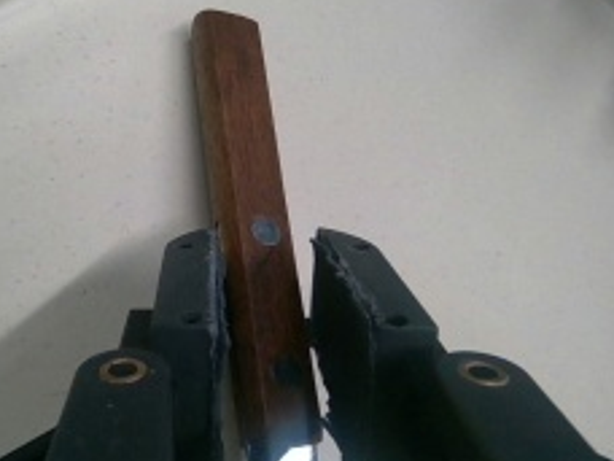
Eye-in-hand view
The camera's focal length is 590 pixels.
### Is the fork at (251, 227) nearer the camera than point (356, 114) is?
Yes

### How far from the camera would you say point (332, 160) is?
Around 15.3 cm

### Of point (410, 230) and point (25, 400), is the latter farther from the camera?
No

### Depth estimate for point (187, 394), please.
Around 7.0 cm

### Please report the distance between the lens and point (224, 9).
Around 15.4 cm

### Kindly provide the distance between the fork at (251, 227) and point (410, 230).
Around 6.8 cm

